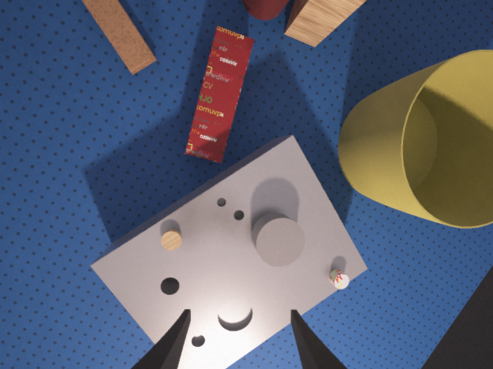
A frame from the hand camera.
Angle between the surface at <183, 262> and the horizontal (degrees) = 0
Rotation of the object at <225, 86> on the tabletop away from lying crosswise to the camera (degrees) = 74
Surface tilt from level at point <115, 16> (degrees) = 0
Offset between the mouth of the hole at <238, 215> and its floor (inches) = 0.5
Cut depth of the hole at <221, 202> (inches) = 0.4
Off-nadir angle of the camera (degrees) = 12
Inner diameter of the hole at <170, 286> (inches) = 0.6
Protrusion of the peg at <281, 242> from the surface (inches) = 0.8
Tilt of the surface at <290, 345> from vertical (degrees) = 90
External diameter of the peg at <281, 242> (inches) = 1.7
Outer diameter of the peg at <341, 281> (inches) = 0.6
